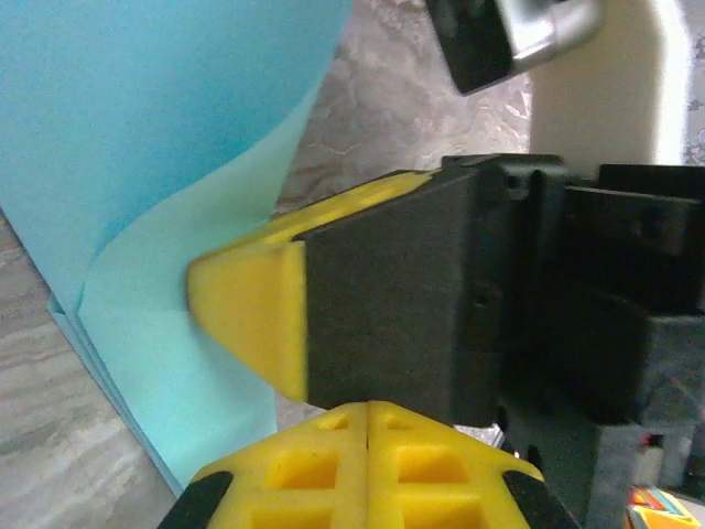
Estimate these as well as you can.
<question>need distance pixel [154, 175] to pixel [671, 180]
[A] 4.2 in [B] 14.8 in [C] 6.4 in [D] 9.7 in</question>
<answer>[A]</answer>
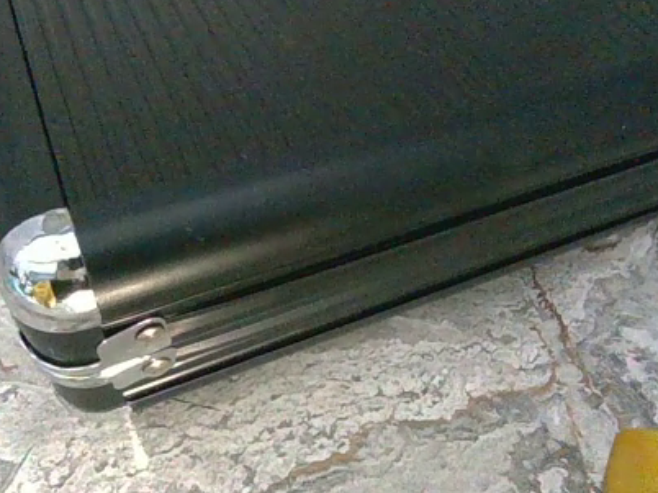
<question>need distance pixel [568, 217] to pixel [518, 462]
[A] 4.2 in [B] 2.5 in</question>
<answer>[B]</answer>
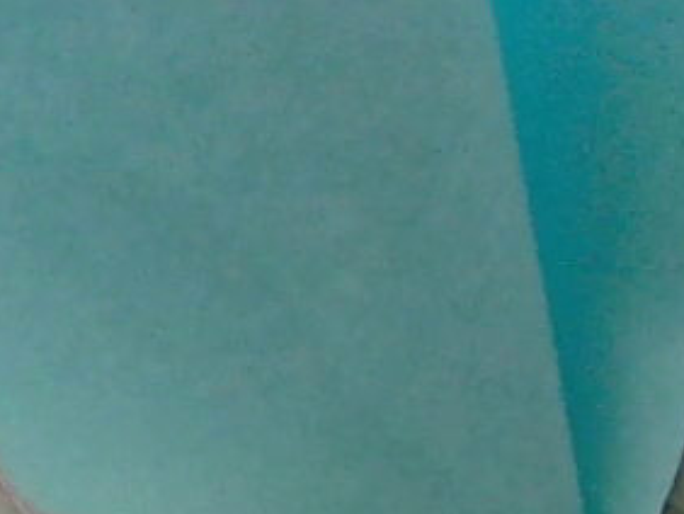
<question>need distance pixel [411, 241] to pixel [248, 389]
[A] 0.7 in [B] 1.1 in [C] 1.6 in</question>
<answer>[B]</answer>
